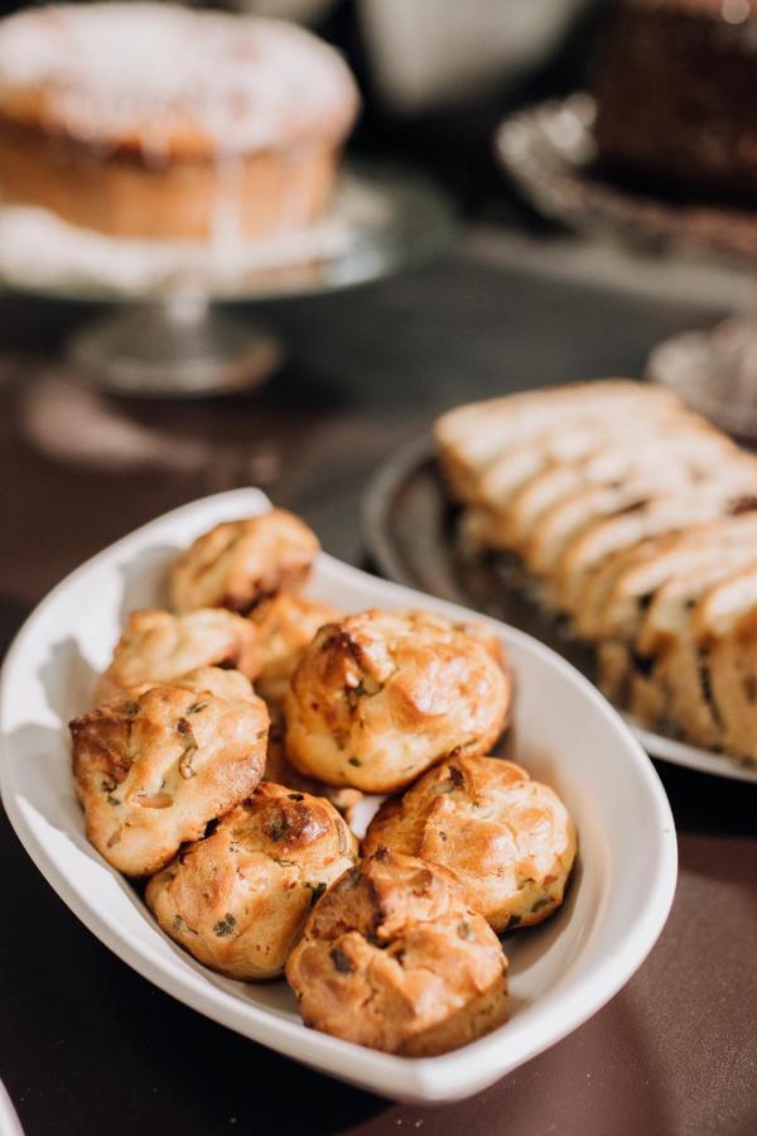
Tip to tip, the cake stand base near (174, 351) measures about 5 inches.
Taking its longest dimension, the loaf cake slice near (530, 419) measures about 4 inches.
The camera is separated from the cake stand base near (174, 351) by 39 inches.
